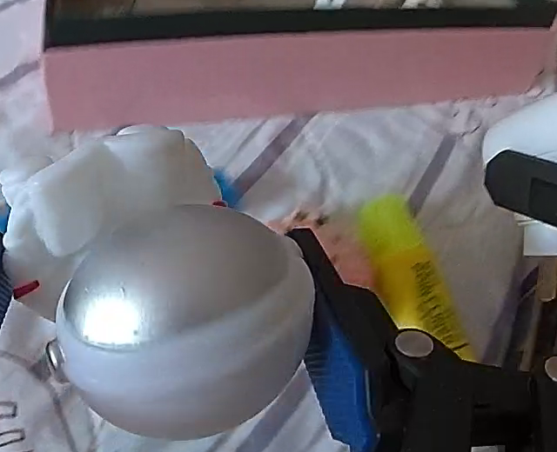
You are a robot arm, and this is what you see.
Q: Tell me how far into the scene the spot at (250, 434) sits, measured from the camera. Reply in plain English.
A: The spot at (250, 434) appears at a camera distance of 0.163 meters.
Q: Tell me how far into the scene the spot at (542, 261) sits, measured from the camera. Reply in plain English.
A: The spot at (542, 261) appears at a camera distance of 0.211 meters.
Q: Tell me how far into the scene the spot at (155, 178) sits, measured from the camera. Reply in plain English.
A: The spot at (155, 178) appears at a camera distance of 0.105 meters.
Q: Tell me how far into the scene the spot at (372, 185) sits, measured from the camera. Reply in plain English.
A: The spot at (372, 185) appears at a camera distance of 0.239 meters.
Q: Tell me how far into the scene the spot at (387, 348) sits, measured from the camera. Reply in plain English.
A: The spot at (387, 348) appears at a camera distance of 0.087 meters.
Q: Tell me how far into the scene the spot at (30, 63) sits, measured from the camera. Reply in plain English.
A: The spot at (30, 63) appears at a camera distance of 0.246 meters.
